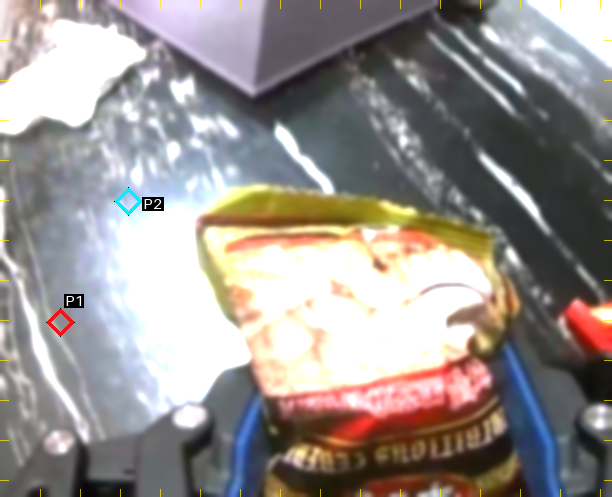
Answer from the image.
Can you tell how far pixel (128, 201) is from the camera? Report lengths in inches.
Somewhere near 7 in.
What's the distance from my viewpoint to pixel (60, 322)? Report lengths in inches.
The depth is 6 in.
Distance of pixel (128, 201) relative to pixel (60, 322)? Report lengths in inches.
That's roughly 2 in.
